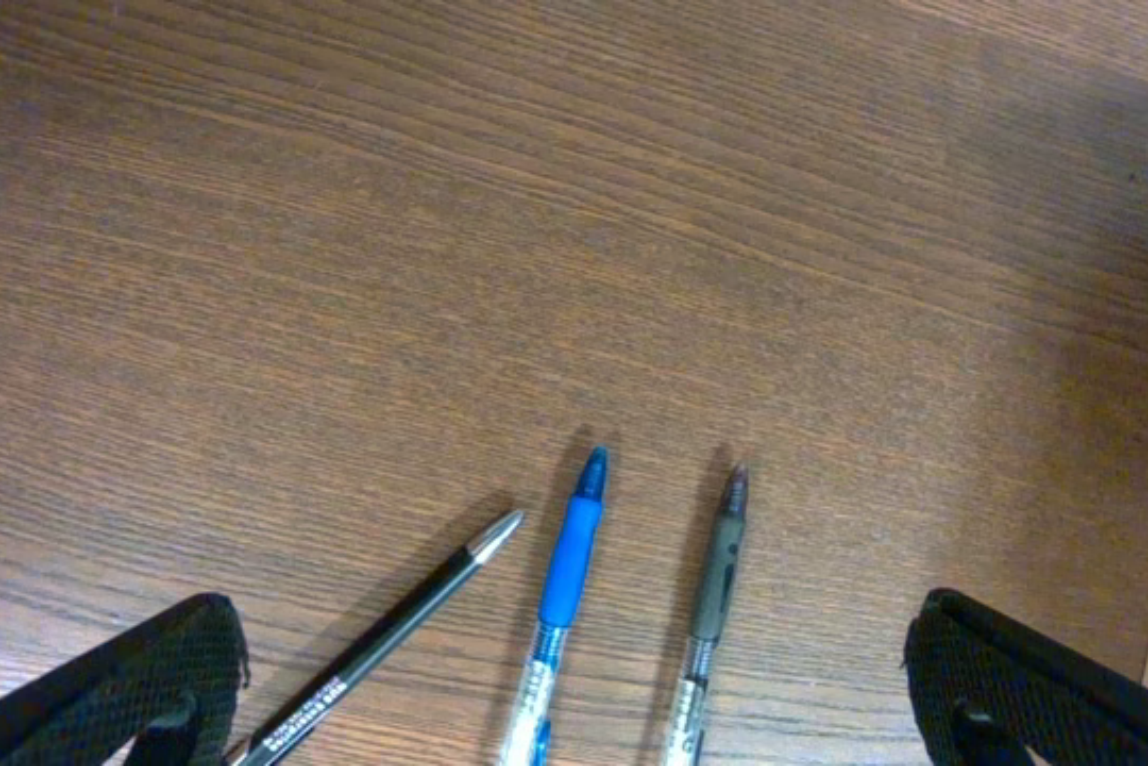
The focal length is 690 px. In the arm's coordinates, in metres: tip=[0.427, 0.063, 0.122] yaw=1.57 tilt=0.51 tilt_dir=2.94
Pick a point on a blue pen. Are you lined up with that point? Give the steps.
Blue pen: pixel (530, 724)
Where the gripper would land: (537, 504)
Error right in the image: about -0.001 m
Error up in the image: about -0.069 m
Image right, in the arm's axes = (cos(yaw), sin(yaw)) = (cos(1.57), sin(1.57)) = (0.001, 1.000)
Image up, in the arm's axes = (-sin(yaw), cos(yaw)) = (-1.000, 0.001)
Move = error right * image right + error up * image up = -0.001 * (0.001, 1.000) + (-0.069) * (-1.000, 0.001) = (0.069, -0.001) m
New position = tip + move = (0.427, 0.063) + (0.069, -0.001) = (0.496, 0.062) m
Distance to move = sqrt(0.069^2 + (-0.001)^2) = 0.069 m
Lined up (within 0.02 m)? 0.069 >= 0.02, so no
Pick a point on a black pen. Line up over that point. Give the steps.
Black pen: pixel (279, 735)
Where the gripper would land: (537, 504)
Error right in the image: about -0.077 m
Error up in the image: about -0.068 m
Image right, in the arm's axes = (cos(yaw), sin(yaw)) = (cos(1.57), sin(1.57)) = (0.001, 1.000)
Image up, in the arm's axes = (-sin(yaw), cos(yaw)) = (-1.000, 0.001)
Move = error right * image right + error up * image up = -0.077 * (0.001, 1.000) + (-0.068) * (-1.000, 0.001) = (0.068, -0.077) m
New position = tip + move = (0.427, 0.063) + (0.068, -0.077) = (0.495, -0.014) m
Distance to move = sqrt(0.068^2 + (-0.077)^2) = 0.103 m
Lined up before moving (within 0.02 m)? 0.103 >= 0.02, so no
